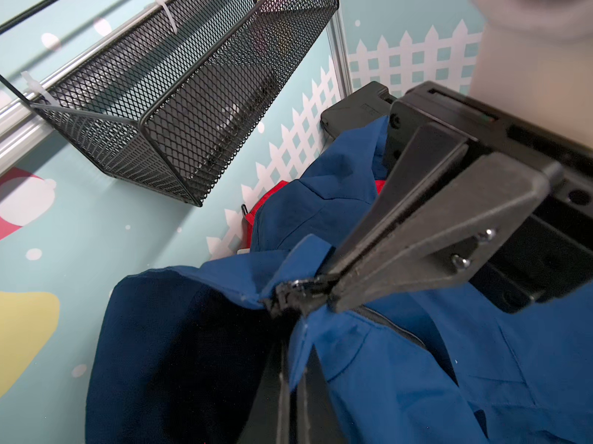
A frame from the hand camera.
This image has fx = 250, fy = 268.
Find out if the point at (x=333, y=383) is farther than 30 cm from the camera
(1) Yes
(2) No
(2)
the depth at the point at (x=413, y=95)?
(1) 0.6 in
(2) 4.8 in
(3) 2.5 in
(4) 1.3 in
(2)
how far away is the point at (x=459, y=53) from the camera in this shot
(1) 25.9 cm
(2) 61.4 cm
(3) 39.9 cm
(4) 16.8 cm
(2)
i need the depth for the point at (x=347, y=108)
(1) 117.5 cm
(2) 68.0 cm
(2)
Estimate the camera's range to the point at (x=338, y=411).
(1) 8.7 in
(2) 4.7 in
(2)
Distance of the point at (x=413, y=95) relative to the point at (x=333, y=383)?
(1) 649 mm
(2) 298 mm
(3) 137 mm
(3)
